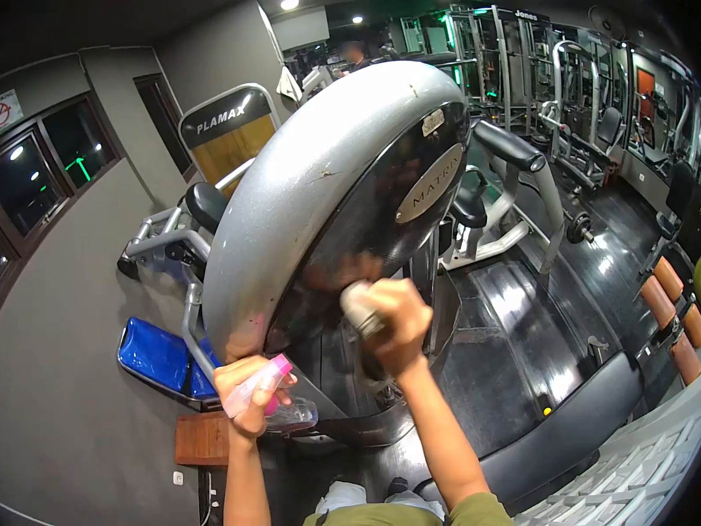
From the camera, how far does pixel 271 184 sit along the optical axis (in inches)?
7.32

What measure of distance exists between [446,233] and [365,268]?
0.616m

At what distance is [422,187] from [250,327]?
0.232 meters

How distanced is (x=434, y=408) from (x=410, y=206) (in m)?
0.260

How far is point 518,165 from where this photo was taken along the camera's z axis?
1138 mm

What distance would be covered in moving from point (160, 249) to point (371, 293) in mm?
1282

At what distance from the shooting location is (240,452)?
0.782 feet

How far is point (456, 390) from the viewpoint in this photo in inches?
50.69

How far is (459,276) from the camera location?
180.3cm

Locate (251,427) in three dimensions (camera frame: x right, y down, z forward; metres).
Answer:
(-0.093, 0.159, 0.212)

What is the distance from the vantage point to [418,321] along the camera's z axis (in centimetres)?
28.0

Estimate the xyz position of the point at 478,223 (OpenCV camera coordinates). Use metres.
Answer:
(0.712, -0.220, 1.366)

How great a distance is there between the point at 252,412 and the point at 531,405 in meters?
1.534

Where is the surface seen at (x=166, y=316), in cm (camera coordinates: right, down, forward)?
(-124.5, 36.4, 149.4)

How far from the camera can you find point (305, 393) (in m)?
0.774

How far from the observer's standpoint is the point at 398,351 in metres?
0.290

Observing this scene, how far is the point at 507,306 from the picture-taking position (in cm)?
153.8
